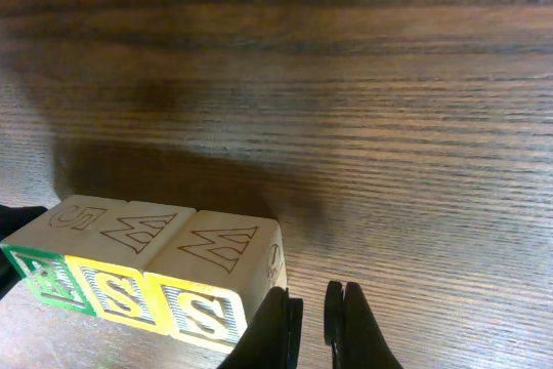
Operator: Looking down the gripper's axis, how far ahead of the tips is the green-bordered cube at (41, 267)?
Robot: 1.5 cm
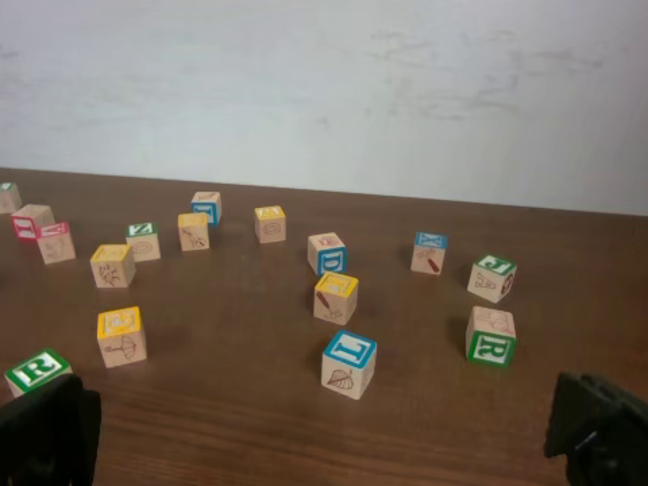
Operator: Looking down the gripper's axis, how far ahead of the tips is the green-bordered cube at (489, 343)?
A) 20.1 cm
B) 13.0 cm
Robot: A)
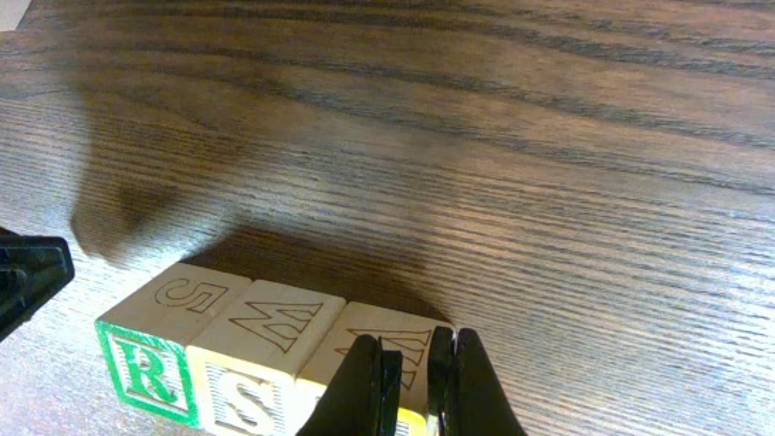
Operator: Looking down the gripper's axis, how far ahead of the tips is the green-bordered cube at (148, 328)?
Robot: 2.0 cm
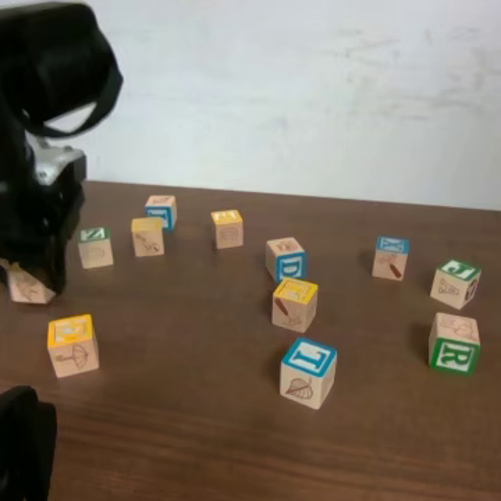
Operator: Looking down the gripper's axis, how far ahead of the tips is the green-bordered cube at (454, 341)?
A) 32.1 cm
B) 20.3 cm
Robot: B)
